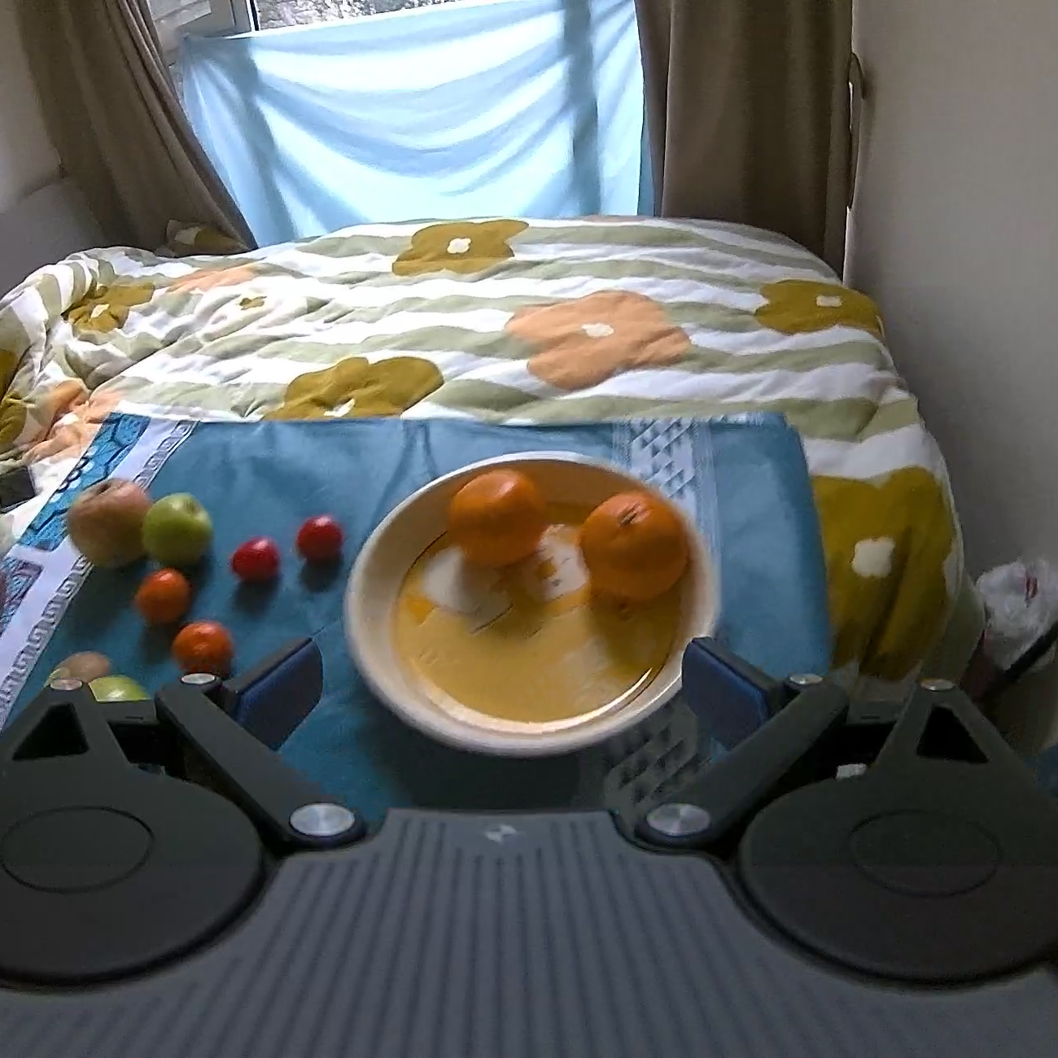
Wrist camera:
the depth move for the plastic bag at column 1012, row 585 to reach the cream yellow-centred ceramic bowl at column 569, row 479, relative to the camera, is closer
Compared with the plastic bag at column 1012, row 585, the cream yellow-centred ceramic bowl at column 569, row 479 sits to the left in the photo.
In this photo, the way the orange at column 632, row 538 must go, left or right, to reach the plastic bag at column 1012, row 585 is right.
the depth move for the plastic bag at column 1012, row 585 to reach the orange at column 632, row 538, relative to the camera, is closer
